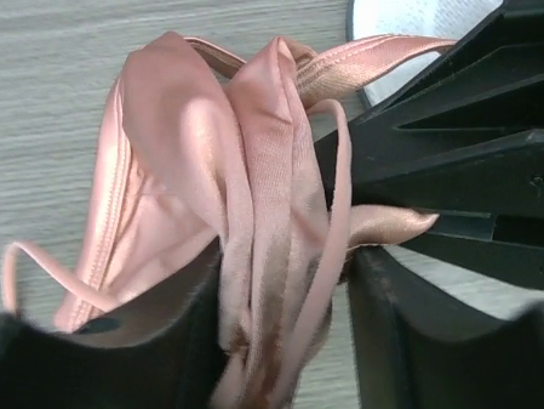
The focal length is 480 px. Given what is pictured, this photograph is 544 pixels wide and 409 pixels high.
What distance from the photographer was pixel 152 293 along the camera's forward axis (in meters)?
0.096

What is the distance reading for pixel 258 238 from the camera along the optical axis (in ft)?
0.374

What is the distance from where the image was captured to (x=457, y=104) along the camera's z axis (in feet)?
0.368

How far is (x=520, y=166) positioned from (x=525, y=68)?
0.136 ft

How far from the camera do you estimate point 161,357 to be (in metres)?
0.063

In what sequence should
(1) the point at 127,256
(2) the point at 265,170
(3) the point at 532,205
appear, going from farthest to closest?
1. (1) the point at 127,256
2. (2) the point at 265,170
3. (3) the point at 532,205

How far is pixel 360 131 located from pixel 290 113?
2.1cm

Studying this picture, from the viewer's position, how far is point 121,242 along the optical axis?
0.643 feet

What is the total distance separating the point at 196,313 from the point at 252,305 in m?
0.027

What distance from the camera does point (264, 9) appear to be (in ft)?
0.753

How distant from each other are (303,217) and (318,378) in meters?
0.122

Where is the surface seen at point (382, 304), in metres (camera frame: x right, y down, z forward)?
(0.020, 0.018, 0.087)

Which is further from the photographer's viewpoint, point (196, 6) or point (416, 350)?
point (196, 6)

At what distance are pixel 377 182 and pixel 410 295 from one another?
0.032m

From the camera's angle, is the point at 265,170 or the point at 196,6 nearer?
the point at 265,170

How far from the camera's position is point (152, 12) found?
9.19 inches

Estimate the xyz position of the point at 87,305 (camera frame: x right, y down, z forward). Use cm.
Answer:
(-7.7, 4.2, 20.7)

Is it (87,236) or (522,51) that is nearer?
(522,51)

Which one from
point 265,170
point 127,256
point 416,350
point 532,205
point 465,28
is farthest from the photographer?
point 465,28

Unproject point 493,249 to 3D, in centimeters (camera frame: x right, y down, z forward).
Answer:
(5.4, 1.1, 11.2)

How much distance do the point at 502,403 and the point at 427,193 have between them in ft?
0.224

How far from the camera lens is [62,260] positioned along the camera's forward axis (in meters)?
0.227

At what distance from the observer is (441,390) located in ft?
0.177
